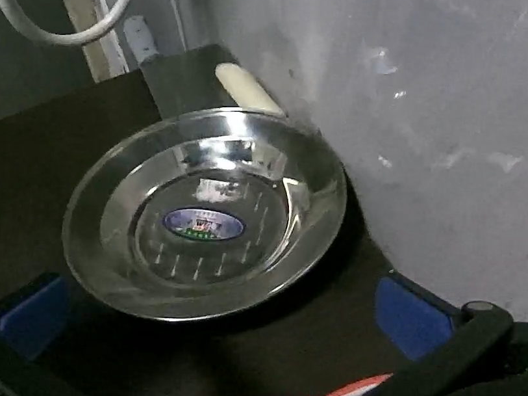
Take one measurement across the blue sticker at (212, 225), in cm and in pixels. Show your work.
Real size ≈ 4.9 cm
Edge pixels: (163, 222), (244, 227)
Size in the image = √((244 - 163)² + (227 - 222)²) = 81 px
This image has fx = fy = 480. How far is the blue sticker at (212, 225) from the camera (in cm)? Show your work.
Depth = focal length × real size / size in the image = 480 × 4.9 / 81 = 29.0 cm
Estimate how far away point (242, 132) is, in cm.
30.0
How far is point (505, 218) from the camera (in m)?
0.13
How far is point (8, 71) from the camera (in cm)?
104.2
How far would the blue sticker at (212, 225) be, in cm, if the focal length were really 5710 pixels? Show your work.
Depth = focal length × real size / size in the image = 5710 × 4.9 / 81 = 345.4 cm
